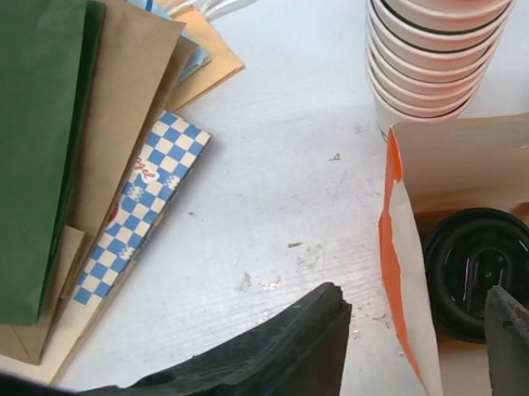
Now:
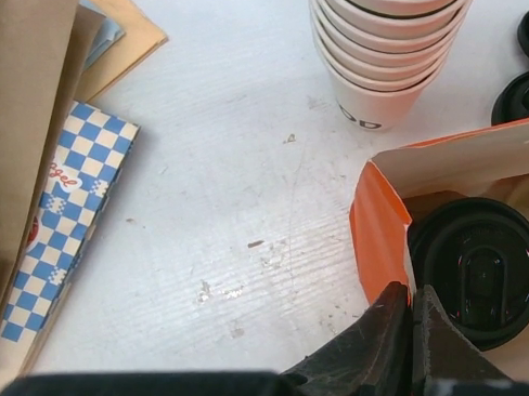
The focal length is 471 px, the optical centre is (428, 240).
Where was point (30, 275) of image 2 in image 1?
[105, 249]
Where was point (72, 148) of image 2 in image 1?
[155, 147]
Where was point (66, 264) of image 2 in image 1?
[135, 243]
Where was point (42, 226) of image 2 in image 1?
[121, 209]
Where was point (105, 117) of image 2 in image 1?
[186, 125]
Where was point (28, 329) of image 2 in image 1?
[96, 295]
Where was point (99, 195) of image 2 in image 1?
[171, 188]
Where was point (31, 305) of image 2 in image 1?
[102, 275]
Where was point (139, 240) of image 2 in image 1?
[196, 231]
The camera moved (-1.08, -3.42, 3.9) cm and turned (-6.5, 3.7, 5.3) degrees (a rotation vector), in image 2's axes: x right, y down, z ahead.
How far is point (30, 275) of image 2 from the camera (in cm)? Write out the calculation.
Match in image 1: (105, 249)
Lens distortion: too large to triangulate
Depth by eye ≈ 33.2 cm
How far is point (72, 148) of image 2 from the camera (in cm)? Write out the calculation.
Match in image 1: (155, 147)
Lens distortion: too large to triangulate
Depth by eye ≈ 33.6 cm
